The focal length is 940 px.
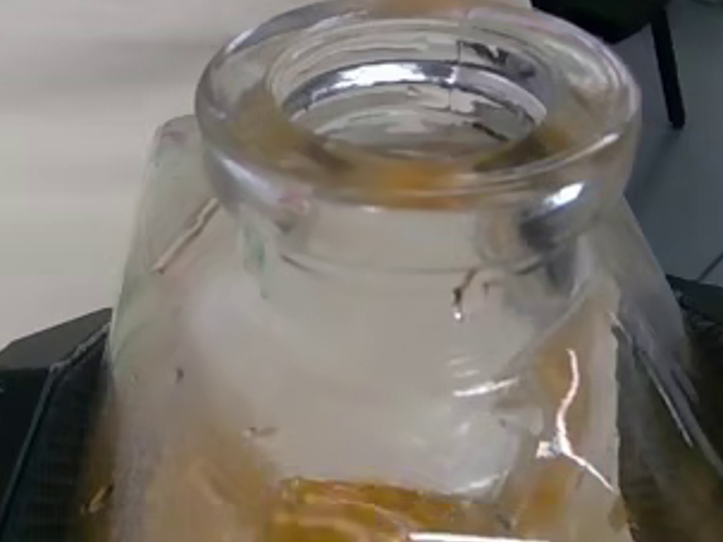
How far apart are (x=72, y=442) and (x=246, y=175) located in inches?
1.01

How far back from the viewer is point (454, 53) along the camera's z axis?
0.091m

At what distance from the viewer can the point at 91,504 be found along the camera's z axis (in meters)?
0.074

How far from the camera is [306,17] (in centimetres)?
9.2

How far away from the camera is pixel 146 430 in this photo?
77 mm

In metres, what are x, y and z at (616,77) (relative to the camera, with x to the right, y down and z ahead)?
(0.024, -0.018, 0.089)

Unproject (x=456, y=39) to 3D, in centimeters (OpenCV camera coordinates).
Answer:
(0.9, -2.3, 9.2)

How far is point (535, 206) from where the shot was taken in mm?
81

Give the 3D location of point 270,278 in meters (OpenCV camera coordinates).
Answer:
(-0.008, 0.001, 0.081)

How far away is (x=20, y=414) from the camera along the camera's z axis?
2.76 inches

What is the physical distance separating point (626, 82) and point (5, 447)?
0.062m

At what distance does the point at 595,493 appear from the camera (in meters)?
0.074

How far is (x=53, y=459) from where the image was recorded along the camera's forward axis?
7.0 cm

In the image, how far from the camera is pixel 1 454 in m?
0.066
